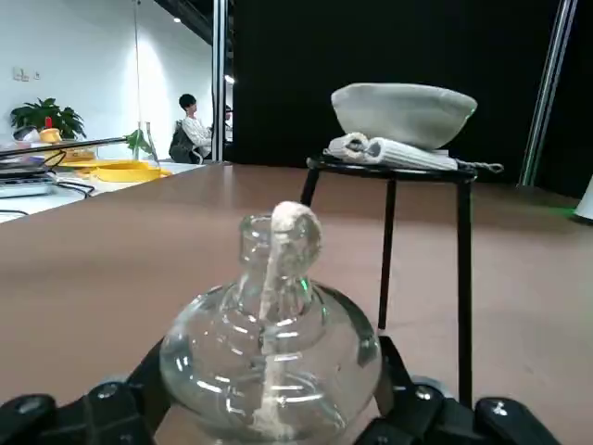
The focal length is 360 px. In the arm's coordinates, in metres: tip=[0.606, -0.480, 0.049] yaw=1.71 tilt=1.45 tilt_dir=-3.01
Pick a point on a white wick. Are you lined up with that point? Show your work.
White wick: at (293, 217)
Going straight down, the gripper lands at: (275, 436)
Offset right in the picture ≈ 0.004 m
Offset up in the picture ≈ -0.027 m, ignoring height (the point only appears above the landing spot because of the viewpoint)
Picture right, in the arm's axes = (cos(yaw), sin(yaw)) = (cos(1.71), sin(1.71)) = (-0.139, 0.990)
Picture up, in the arm's axes = (-sin(yaw), cos(yaw)) = (-0.990, -0.139)
Move = offset right * picture right + offset up * picture up = 0.004 * (-0.139, 0.990) + (-0.027) * (-0.990, -0.139) = (0.026, 0.008) m
Goal = tip + move = (0.606, -0.480) + (0.026, 0.008) = (0.632, -0.472) m
Length of the move = sqrt(0.026^2 + 0.008^2) = 0.027 m
Lined up (within 0.02 m)? 0.027 >= 0.02, so no
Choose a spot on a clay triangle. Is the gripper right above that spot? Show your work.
Clay triangle: at (389, 154)
Going straight down, the gripper lands at: (275, 436)
Offset right in the picture ≈ 0.040 m
Offset up in the picture ≈ 0.006 m
Picture right, in the arm's axes = (cos(yaw), sin(yaw)) = (cos(1.71), sin(1.71)) = (-0.139, 0.990)
Picture up, in the arm's axes = (-sin(yaw), cos(yaw)) = (-0.990, -0.139)
Move = offset right * picture right + offset up * picture up = 0.040 * (-0.139, 0.990) + 0.006 * (-0.990, -0.139) = (-0.011, 0.039) m
Goal = tip + move = (0.606, -0.480) + (-0.011, 0.039) = (0.595, -0.441) m
Length of the move = sqrt((-0.011)^2 + 0.039^2) = 0.041 m
Lined up (within 0.02 m)? 0.041 >= 0.02, so no
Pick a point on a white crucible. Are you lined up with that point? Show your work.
White crucible: at (404, 110)
Going straight down, the gripper lands at: (275, 436)
Offset right in the picture ≈ 0.045 m
Offset up in the picture ≈ 0.013 m
Picture right, in the arm's axes = (cos(yaw), sin(yaw)) = (cos(1.71), sin(1.71)) = (-0.139, 0.990)
Picture up, in the arm's axes = (-sin(yaw), cos(yaw)) = (-0.990, -0.139)
Move = offset right * picture right + offset up * picture up = 0.045 * (-0.139, 0.990) + 0.013 * (-0.990, -0.139) = (-0.019, 0.043) m
Goal = tip + move = (0.606, -0.480) + (-0.019, 0.043) = (0.587, -0.437) m
Length of the move = sqrt((-0.019)^2 + 0.043^2) = 0.047 m
Lined up (within 0.02 m)? 0.047 >= 0.02, so no
